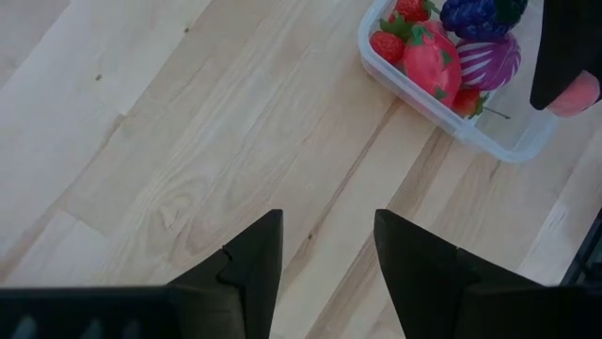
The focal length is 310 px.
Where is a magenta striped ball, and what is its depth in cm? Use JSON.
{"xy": [490, 59], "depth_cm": 24.4}
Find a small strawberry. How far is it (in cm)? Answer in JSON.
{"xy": [468, 103], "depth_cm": 26.6}
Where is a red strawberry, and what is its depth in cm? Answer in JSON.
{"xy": [388, 46], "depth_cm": 25.0}
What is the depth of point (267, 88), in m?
0.27
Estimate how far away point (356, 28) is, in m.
0.28
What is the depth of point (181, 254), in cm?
25.6
